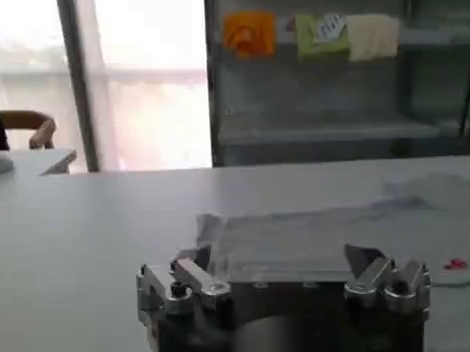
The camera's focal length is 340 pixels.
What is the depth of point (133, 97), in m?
1.78
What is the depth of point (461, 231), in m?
0.48
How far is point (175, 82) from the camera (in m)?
1.76
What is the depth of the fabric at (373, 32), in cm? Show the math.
True size ≈ 15.7 cm
Edge pixels: (373, 14), (373, 59)
Apparent size = 59 - 14 = 45 px
Distance from the camera = focal length × true size / apparent size = 340 × 15.7 / 45 = 118.6 cm
